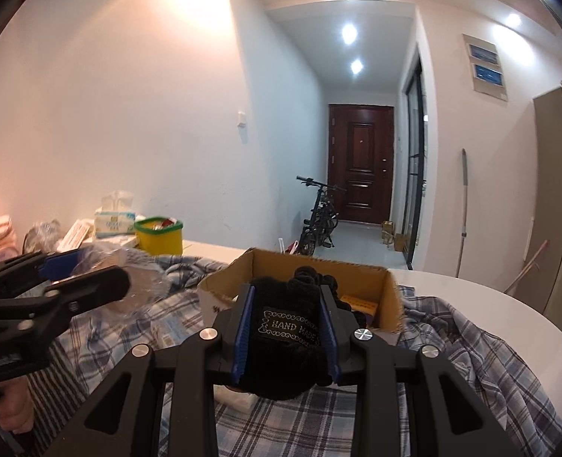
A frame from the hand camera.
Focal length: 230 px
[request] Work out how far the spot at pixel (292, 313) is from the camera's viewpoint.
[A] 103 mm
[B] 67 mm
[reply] A
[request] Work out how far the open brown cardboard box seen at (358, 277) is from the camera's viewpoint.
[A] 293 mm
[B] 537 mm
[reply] A
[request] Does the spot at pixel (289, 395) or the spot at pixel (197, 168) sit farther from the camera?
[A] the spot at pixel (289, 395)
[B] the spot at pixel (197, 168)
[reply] B
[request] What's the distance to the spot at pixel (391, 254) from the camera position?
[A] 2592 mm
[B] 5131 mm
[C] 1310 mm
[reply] A
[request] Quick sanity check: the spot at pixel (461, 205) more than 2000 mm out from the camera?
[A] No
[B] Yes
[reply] A
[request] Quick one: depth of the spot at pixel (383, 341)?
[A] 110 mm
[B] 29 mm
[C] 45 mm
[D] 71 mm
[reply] D
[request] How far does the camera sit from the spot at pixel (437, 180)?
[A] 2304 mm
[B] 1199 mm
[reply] B
